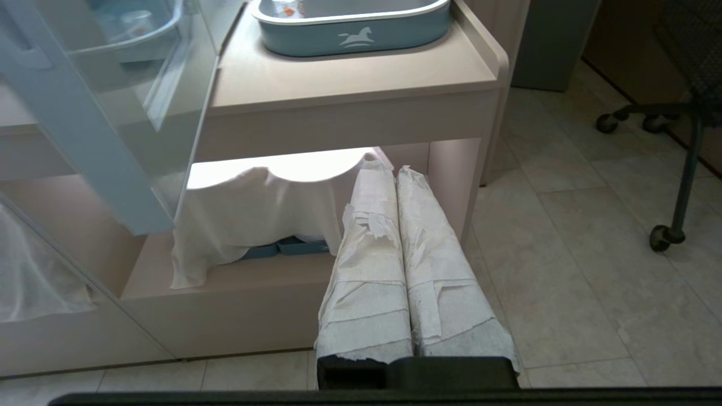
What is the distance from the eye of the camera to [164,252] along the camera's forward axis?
3.155 ft

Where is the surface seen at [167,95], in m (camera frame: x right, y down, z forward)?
(-0.196, -0.109, 0.370)

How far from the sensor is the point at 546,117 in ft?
6.242

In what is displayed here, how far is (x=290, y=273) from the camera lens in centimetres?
89.3

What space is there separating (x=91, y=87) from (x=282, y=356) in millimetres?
1070

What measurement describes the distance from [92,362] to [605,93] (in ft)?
8.461

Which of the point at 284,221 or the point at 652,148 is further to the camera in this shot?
the point at 652,148

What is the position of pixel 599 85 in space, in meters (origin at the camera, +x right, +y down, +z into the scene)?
(1.343, -0.665, 2.058)

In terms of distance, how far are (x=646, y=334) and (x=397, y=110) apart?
1.171 meters

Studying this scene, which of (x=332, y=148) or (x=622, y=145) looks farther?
(x=622, y=145)

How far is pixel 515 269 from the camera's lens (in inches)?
51.94

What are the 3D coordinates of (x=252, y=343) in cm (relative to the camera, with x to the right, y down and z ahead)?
(-32.5, 41.5, 108.8)

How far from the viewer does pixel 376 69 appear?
1.840ft

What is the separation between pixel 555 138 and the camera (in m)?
1.788

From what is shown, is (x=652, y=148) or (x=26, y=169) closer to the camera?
(x=26, y=169)

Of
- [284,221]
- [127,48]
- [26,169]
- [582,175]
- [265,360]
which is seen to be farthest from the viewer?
[582,175]

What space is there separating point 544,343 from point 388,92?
1.009 meters

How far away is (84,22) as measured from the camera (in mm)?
249

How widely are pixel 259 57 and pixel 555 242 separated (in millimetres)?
1252

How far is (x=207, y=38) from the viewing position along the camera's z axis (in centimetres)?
56.2

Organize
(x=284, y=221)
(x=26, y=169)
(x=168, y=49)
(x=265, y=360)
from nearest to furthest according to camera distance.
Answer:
1. (x=168, y=49)
2. (x=26, y=169)
3. (x=284, y=221)
4. (x=265, y=360)

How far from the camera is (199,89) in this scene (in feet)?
1.583

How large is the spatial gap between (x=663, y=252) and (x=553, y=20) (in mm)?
1215
